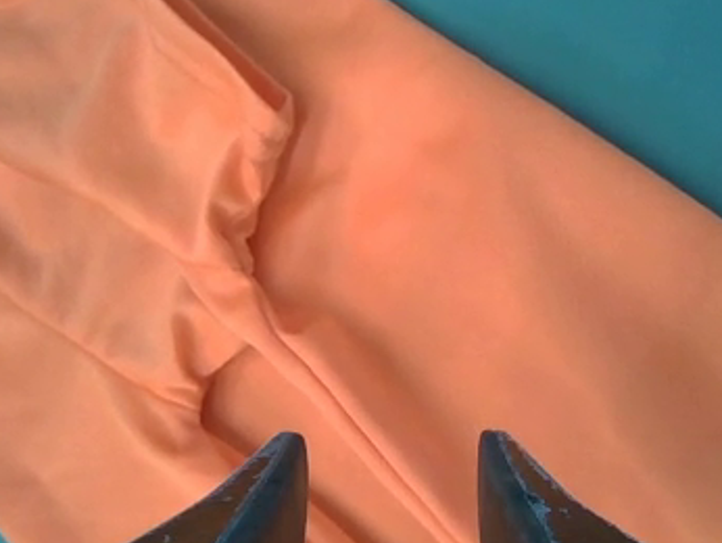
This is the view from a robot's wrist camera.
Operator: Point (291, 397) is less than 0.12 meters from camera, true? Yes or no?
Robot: No
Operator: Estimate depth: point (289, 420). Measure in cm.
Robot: Approx. 24.2 centimeters
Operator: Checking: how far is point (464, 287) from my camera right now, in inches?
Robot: Approx. 8.5 inches
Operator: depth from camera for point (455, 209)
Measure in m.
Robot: Approx. 0.218 meters
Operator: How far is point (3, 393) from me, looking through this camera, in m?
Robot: Approx. 0.299 meters
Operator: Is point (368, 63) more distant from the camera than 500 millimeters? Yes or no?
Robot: No
